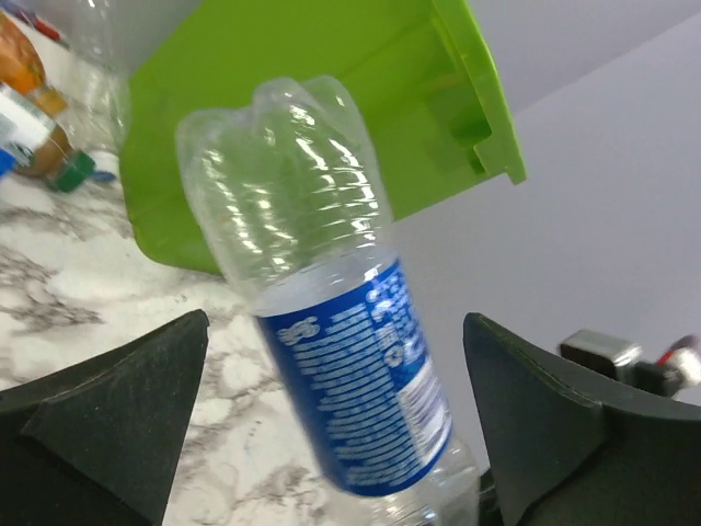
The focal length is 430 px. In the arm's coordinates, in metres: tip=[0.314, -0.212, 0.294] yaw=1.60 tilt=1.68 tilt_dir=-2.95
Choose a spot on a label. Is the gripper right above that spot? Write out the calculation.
Label: pixel (352, 353)
Where the gripper would land: (334, 322)
Error right in the image: about 0.004 m
Error up in the image: about -0.013 m
Image right, in the arm's axes = (cos(yaw), sin(yaw)) = (cos(1.60), sin(1.60)) = (-0.029, 1.000)
Image up, in the arm's axes = (-sin(yaw), cos(yaw)) = (-1.000, -0.029)
Move = error right * image right + error up * image up = 0.004 * (-0.029, 1.000) + (-0.013) * (-1.000, -0.029) = (0.013, 0.004) m
New position = tip + move = (0.314, -0.212) + (0.013, 0.004) = (0.327, -0.208) m
Distance to move = sqrt(0.013^2 + 0.004^2) = 0.014 m
Lined up (within 0.02 m)? 0.014 < 0.02, so yes
